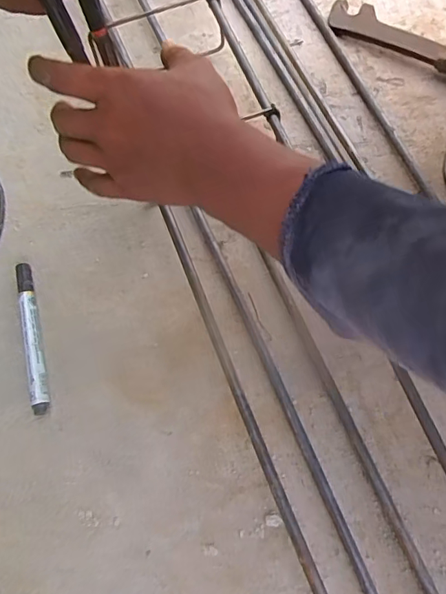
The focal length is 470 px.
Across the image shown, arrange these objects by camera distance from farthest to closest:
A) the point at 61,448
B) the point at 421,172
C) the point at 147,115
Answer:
the point at 421,172 → the point at 61,448 → the point at 147,115

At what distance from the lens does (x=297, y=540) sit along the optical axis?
0.333m

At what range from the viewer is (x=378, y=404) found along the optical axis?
41.2cm

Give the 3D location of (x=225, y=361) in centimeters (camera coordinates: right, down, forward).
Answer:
(0.2, 5.1, 36.9)

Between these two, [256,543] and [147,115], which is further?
[256,543]

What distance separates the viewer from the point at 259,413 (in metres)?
0.412

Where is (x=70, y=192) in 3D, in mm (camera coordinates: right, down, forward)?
(-160, -110, 493)

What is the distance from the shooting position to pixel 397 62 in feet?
1.797

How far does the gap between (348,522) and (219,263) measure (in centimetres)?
25.2

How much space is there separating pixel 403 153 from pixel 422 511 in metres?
0.356

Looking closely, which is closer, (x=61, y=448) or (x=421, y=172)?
(x=61, y=448)

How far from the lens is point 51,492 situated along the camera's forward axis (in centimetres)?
39.1

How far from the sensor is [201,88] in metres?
0.308

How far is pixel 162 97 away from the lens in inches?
11.96

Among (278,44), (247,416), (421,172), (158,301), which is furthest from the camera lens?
(278,44)

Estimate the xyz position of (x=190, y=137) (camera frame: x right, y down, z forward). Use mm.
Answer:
(-20, -98, 289)

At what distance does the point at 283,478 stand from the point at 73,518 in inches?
6.92

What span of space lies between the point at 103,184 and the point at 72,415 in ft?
0.663

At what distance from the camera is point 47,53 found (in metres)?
0.563

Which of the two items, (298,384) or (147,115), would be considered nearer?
(147,115)

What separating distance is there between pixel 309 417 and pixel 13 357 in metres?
0.275

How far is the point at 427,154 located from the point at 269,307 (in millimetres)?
250

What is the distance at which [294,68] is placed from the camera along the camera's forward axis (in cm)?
54.7
